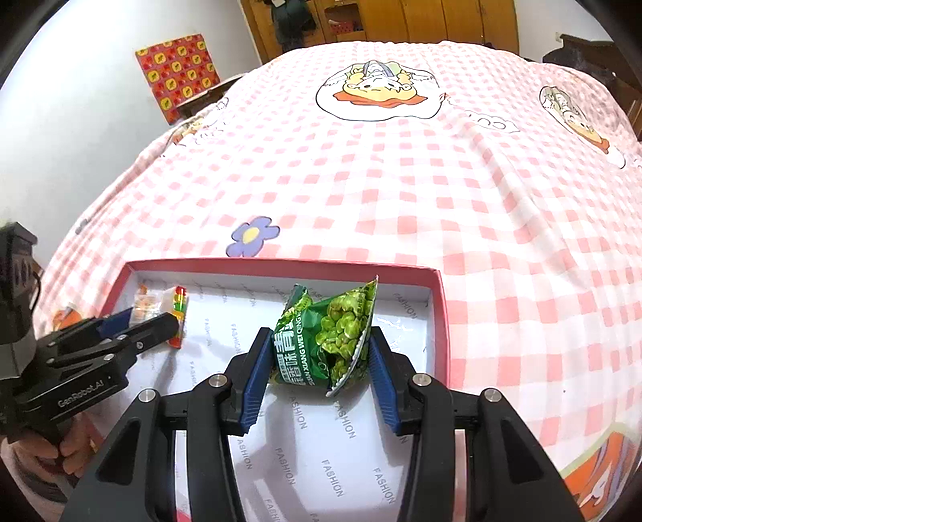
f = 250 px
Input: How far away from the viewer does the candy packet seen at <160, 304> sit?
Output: About 16.1 cm.
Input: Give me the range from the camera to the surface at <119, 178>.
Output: About 43.4 cm.
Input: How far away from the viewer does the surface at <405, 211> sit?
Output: About 19.0 cm.
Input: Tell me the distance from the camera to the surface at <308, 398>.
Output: About 11.9 cm.
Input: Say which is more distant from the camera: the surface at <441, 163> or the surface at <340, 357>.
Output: The surface at <441, 163>.
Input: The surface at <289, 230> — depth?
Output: About 20.6 cm.
